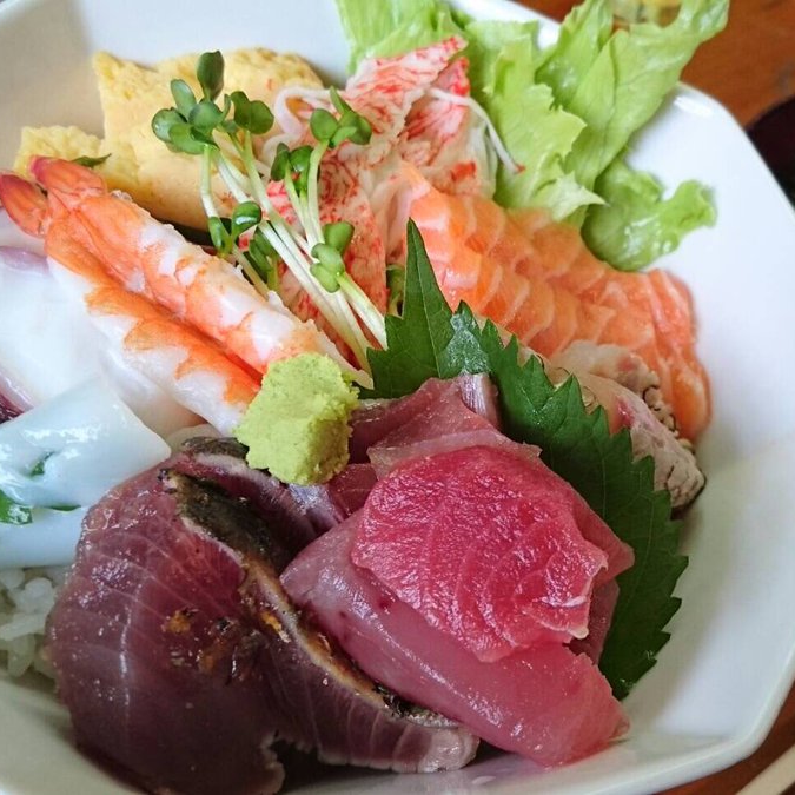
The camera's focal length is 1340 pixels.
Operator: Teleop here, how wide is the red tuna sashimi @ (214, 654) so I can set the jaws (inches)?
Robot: approx. 1.6 in
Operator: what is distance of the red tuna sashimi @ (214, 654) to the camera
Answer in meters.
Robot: approx. 0.198 m
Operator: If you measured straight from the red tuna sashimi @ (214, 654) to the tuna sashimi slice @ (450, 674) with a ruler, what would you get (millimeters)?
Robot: approx. 35 mm
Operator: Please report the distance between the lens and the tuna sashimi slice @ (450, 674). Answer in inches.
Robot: approx. 7.8 in
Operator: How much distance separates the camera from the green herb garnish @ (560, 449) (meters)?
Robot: approx. 0.225 m
